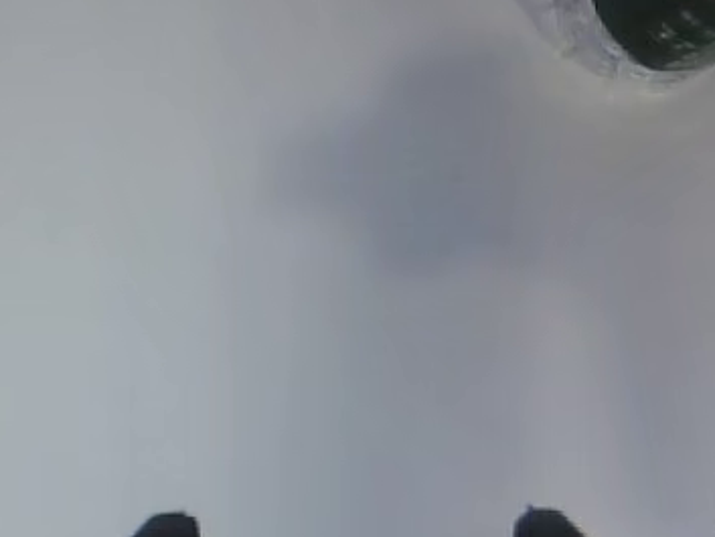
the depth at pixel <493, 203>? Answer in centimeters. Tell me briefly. Pixel <493, 203> lies at roughly 30.4 cm from the camera.
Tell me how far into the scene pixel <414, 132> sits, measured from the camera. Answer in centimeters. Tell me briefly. The estimated depth of pixel <414, 132> from the camera is 30.0 cm.
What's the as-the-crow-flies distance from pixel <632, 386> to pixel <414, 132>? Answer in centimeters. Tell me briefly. distance from pixel <632, 386> to pixel <414, 132> is roughly 10.4 cm
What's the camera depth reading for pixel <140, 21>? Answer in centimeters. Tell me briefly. From the lens, pixel <140, 21> is about 28.4 cm away.
